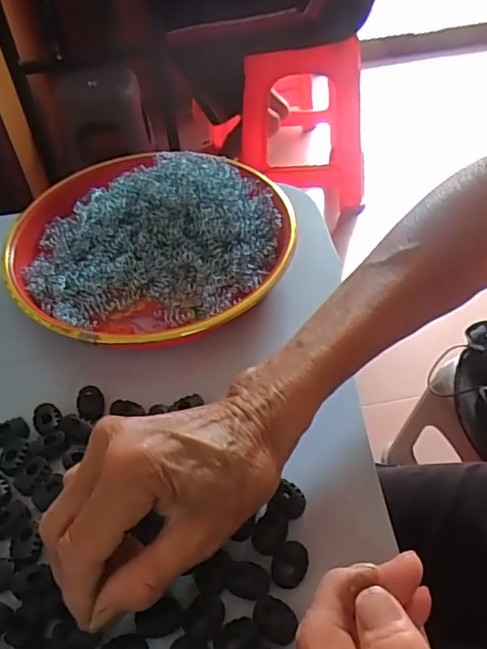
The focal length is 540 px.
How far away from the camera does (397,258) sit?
296 millimetres

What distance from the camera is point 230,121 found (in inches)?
70.98

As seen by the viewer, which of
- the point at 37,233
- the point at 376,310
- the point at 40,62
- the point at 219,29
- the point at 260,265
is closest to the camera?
the point at 376,310

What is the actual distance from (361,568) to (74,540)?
4.67 inches

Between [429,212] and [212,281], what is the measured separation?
0.163 m

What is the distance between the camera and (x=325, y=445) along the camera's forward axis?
0.313 meters

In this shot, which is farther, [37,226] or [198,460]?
[37,226]

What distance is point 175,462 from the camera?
222 millimetres

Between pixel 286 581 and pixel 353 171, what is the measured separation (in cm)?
158.5

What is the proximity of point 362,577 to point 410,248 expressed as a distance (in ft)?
0.564

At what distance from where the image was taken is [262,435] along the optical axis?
0.805ft

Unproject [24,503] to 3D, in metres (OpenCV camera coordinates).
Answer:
(-0.124, 0.101, 0.294)

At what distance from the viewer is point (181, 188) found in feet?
1.402

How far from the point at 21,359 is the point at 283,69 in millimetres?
1418

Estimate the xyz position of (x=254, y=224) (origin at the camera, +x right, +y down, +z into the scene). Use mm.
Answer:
(8, -77, 426)

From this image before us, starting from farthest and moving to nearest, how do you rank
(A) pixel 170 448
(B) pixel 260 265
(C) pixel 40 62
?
(C) pixel 40 62
(B) pixel 260 265
(A) pixel 170 448

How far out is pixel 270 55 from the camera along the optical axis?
150.1 centimetres

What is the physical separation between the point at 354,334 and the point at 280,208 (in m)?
0.188

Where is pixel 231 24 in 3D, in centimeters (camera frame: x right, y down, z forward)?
(-2.9, -72.8, 136.5)

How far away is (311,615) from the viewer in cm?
20.0

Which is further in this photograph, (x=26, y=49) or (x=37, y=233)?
(x=26, y=49)

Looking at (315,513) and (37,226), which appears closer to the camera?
(315,513)

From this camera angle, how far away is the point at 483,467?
0.439 metres
